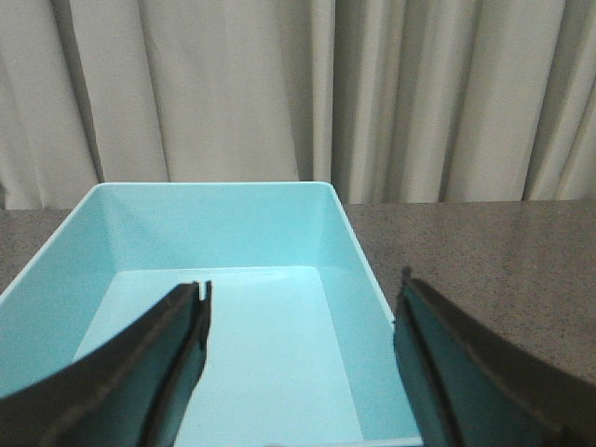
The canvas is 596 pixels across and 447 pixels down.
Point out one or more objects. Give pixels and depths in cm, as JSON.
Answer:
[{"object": "blue box", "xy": [234, 252], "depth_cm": 49.6}]

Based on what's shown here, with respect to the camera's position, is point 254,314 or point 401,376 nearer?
point 401,376

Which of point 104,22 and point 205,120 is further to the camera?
point 205,120

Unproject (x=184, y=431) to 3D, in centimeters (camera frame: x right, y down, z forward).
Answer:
(-7.8, 15.7, 31.6)

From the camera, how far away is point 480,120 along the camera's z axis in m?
0.683

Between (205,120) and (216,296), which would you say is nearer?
(216,296)

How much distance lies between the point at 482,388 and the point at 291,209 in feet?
1.341

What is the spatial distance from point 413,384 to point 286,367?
28.2 cm

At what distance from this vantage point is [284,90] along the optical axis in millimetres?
626

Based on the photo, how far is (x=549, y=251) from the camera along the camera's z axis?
574 millimetres

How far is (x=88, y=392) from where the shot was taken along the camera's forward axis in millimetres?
67

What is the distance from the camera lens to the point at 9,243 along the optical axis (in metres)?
0.550

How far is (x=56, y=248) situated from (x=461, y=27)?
55.8 centimetres

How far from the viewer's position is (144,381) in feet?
0.260

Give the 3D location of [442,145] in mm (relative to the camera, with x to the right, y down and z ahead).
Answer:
(217, -86, 690)

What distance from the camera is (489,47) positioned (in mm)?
646

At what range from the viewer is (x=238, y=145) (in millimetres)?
639

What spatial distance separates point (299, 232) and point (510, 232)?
0.313 metres
